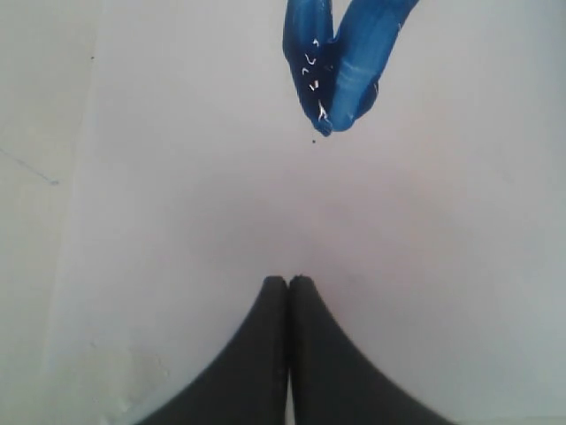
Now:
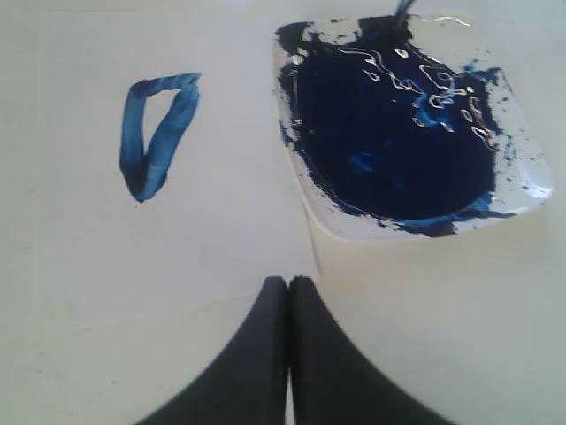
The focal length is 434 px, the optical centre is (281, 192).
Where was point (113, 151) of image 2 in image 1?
[271, 17]
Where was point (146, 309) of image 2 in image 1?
hidden
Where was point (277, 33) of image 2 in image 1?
out of view
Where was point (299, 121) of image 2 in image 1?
out of view
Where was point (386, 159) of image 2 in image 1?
out of view
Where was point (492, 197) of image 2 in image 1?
out of view
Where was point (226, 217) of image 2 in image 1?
[503, 203]
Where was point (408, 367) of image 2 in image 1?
out of view
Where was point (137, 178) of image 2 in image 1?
[317, 81]
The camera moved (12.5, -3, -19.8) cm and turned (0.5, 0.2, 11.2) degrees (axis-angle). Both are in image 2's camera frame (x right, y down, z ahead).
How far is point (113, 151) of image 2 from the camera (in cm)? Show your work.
Match in image 1: (271, 17)
Lens distortion: small
With the camera's turn undone = (271, 17) rotated by (-0.5, -0.2, -11.2) degrees = (236, 27)
Parallax in y = 27 - 151 = -124 px
Pixels from centre = 27 - 192 = -165 px
Depth = (focal length · move down - pixels from centre · move ahead) / parallax = (434 · (-3) - (-165) · (-19.8)) / (-124) = (-1302 - 3267) / (-124) = -4569 / (-124) = 36.8 cm
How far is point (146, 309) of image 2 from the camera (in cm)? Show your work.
Match in image 1: hidden, so can't triangulate
Depth ≈ 32.4 cm
